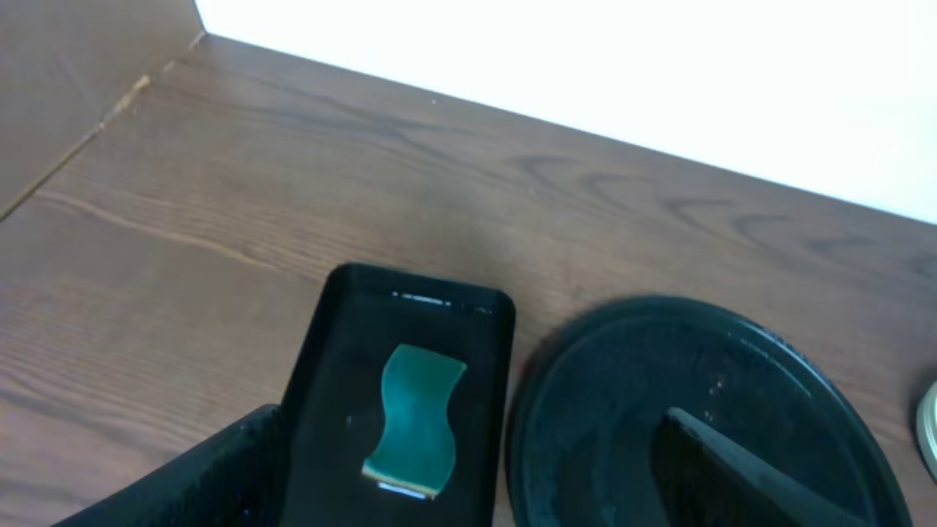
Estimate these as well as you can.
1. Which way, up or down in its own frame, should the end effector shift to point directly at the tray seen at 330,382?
down
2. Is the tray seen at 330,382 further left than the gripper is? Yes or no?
Yes
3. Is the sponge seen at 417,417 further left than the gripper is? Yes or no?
Yes
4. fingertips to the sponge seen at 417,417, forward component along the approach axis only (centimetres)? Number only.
24.2
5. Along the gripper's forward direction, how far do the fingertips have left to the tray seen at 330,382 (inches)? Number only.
11.1
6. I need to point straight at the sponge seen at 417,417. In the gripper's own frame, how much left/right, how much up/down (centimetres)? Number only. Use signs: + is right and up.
-4.8, -23.0
